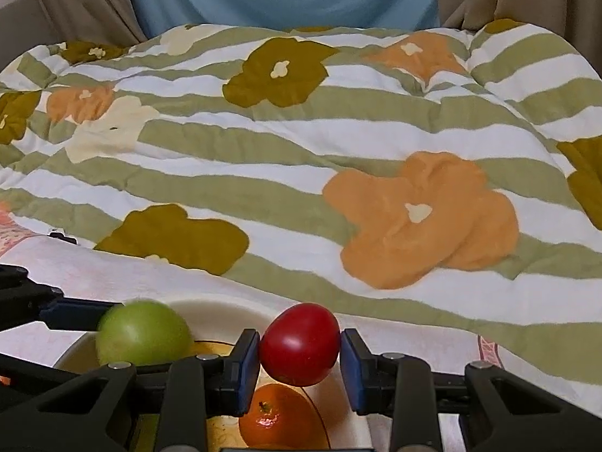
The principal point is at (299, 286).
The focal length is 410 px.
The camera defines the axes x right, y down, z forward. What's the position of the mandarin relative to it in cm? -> (-0.9, 8.0, 17.6)
